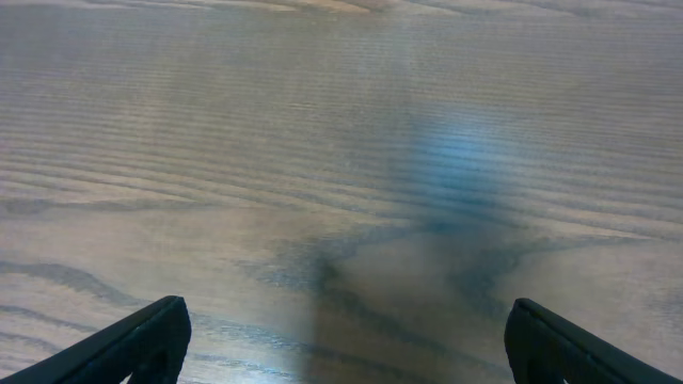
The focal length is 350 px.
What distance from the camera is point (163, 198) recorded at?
0.731ft

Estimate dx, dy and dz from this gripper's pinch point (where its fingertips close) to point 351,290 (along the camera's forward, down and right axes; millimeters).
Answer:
(96, 20, 5)

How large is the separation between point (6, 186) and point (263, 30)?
0.214 metres

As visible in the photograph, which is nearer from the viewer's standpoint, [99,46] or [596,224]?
[596,224]

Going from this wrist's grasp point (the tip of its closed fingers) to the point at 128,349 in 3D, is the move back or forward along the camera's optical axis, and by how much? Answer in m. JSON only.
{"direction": "back", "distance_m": 0.024}

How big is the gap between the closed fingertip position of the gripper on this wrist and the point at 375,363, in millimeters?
97

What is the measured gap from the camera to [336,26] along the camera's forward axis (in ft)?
0.914

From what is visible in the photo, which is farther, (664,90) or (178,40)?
(178,40)

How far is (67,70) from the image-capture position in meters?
0.278

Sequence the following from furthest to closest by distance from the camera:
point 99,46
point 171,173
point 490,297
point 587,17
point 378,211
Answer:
point 99,46 > point 587,17 > point 171,173 > point 378,211 > point 490,297

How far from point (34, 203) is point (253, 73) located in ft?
0.565

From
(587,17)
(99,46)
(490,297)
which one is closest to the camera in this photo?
(490,297)

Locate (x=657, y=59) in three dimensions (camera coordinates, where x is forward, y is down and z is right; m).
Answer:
(0.242, -0.094, 0.221)

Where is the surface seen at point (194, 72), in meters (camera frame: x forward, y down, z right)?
(0.268, -0.094, -0.116)

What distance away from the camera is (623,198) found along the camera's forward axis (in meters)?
0.201

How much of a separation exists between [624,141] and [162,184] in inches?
11.75

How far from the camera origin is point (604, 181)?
0.206 meters

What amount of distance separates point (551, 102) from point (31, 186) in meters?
0.358

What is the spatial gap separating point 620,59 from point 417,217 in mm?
192

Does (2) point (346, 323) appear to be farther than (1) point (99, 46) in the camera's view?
No

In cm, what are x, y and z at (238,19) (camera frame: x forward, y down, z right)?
(29.0, -14.6, -8.9)

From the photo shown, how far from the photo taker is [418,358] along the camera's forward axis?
0.572ft

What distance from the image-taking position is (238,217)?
0.214 metres

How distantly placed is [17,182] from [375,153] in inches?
9.67

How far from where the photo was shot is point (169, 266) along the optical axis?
0.669 feet

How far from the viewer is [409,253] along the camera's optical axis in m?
0.197

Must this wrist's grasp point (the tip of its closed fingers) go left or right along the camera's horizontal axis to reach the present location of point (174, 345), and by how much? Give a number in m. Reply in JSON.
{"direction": "left", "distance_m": 0.043}
